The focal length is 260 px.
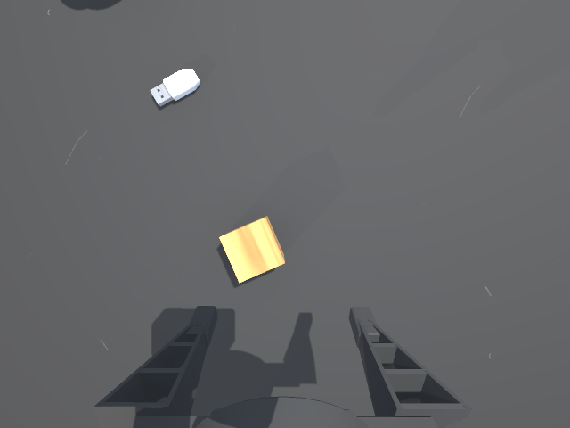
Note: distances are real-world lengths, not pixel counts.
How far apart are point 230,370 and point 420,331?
0.16m

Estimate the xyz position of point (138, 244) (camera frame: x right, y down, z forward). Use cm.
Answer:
(-11.4, 2.4, 20.3)

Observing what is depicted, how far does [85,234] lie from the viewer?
7.94 inches

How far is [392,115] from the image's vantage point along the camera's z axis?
0.679 ft

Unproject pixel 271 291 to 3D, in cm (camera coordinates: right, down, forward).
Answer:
(-1.1, 6.1, 20.8)

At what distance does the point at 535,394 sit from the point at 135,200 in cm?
36.3

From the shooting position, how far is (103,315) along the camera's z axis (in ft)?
0.67

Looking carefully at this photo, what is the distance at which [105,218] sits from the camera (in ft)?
0.66

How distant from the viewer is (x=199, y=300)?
0.21 metres

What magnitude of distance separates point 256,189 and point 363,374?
0.568 ft

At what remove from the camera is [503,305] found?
21.4 centimetres

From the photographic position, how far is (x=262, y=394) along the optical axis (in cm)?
20.9

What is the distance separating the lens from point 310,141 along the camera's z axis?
20.5cm

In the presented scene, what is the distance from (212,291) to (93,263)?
0.10 m

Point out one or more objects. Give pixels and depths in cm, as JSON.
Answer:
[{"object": "plug", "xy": [175, 86], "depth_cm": 19.1}, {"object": "block", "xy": [253, 249], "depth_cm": 17.3}]
